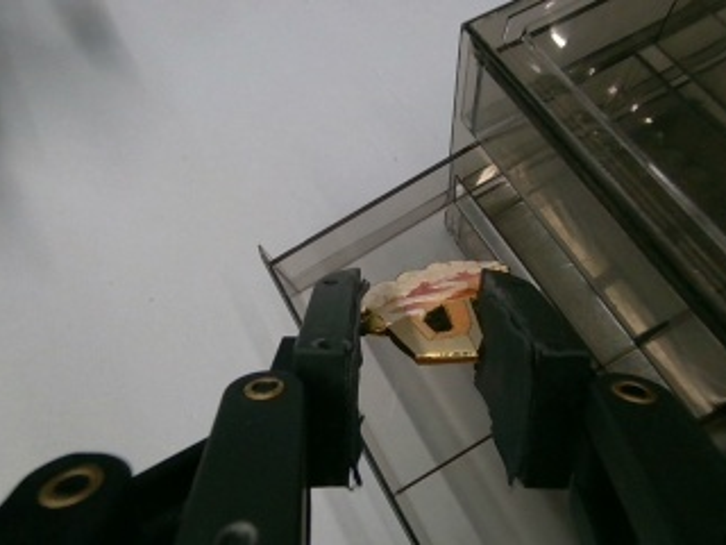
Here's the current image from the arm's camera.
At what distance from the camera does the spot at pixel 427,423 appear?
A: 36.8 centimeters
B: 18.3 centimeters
B
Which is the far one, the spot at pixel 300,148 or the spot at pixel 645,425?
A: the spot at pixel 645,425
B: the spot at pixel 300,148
B
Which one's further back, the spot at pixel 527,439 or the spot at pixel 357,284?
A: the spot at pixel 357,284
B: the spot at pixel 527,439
A
